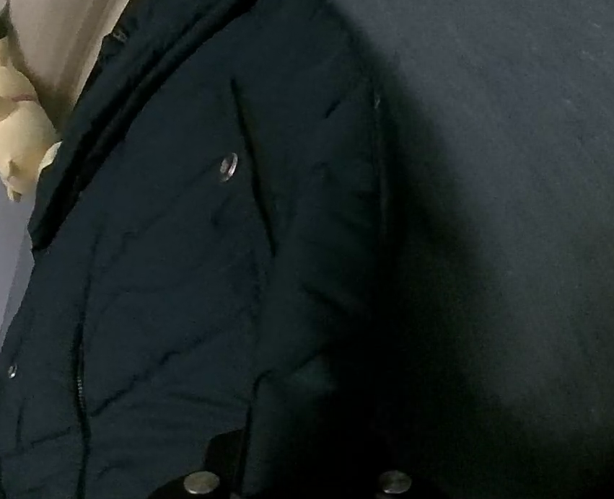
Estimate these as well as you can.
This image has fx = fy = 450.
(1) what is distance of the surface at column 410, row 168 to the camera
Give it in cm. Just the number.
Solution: 15.4
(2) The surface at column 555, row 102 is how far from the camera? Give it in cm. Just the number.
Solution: 12.1
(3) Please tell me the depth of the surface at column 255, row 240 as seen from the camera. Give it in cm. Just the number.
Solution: 15.7
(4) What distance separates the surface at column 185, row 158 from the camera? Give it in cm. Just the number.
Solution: 22.2
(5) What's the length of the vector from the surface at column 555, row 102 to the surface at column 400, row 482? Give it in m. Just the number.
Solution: 0.119
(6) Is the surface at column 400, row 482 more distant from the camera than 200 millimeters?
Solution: no
